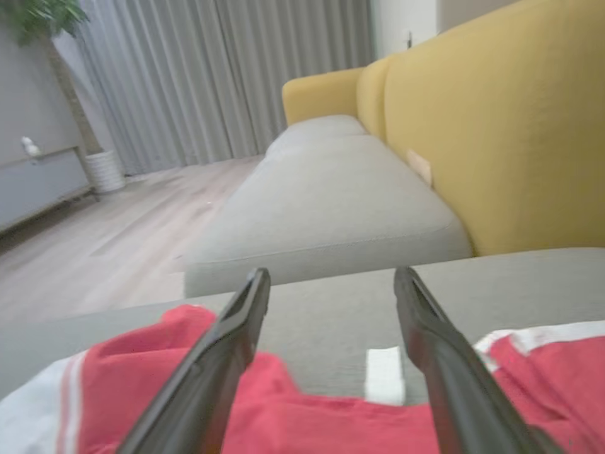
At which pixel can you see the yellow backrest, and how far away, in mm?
(554, 126), 395 mm

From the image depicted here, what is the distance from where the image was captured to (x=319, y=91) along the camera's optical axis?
2.646m

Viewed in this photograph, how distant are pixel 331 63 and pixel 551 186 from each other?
3.362 metres

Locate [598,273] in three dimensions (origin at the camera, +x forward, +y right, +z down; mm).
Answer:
(308, 327, 51)

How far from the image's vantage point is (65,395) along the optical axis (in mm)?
206

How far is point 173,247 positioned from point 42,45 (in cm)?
258.9

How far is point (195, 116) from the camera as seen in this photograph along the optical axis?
3.636 meters

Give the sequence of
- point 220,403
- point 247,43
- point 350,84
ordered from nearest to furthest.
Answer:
point 220,403
point 350,84
point 247,43

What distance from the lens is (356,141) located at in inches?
51.55

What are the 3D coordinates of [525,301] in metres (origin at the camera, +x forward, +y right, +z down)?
(0.279, 0.218, 0.072)

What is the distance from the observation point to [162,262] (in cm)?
144.9

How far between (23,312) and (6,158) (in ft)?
6.224

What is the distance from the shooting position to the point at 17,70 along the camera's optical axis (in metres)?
2.741

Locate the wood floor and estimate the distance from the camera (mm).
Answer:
(132, 239), 1818 mm

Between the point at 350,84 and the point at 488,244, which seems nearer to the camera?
the point at 488,244

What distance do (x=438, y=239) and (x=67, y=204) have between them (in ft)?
11.541

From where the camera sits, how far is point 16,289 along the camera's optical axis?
149.4 cm

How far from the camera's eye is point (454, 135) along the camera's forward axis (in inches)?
24.87

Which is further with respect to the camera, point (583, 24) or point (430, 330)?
point (583, 24)
